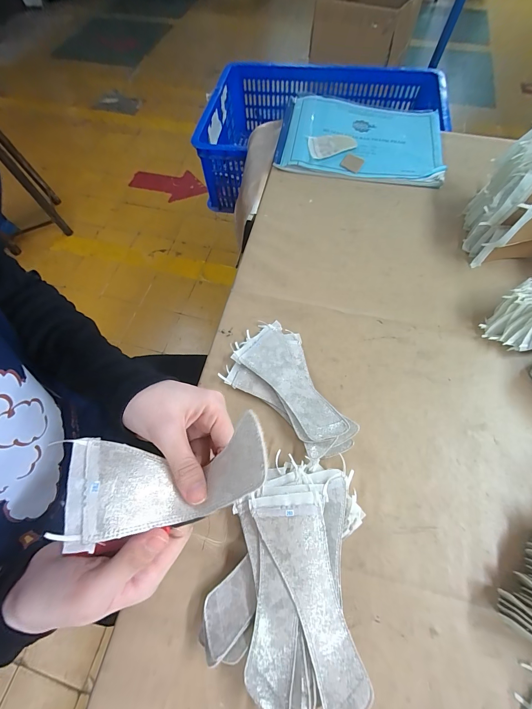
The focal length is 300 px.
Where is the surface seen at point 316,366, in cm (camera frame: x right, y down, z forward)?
(6.4, 1.5, 37.5)

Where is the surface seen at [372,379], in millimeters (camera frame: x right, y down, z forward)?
(131, 30, 365)

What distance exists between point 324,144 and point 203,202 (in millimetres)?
1058

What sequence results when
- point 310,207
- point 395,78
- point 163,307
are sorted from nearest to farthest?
1. point 310,207
2. point 395,78
3. point 163,307

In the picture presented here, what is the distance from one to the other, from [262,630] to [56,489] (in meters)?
0.233

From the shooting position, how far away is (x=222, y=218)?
1.397m

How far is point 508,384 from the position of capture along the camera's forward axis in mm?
359

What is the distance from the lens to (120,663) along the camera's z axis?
25.9cm

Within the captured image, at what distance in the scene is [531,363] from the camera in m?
0.368

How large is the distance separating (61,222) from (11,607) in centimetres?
161.3

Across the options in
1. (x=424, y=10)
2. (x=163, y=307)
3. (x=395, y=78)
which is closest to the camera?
(x=395, y=78)

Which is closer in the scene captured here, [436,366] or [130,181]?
[436,366]

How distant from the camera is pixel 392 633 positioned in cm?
26.7

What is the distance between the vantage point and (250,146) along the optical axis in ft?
2.040

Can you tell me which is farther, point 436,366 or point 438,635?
point 436,366

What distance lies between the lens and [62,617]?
0.176 meters

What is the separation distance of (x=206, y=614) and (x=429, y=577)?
208 mm

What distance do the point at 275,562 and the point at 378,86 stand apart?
40.42 inches

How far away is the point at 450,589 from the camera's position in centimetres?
27.9

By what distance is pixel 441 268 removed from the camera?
434 millimetres

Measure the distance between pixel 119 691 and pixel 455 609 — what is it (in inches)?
11.93

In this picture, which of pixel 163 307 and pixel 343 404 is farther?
pixel 163 307

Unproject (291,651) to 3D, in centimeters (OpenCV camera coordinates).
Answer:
(2.0, 23.4, 23.4)
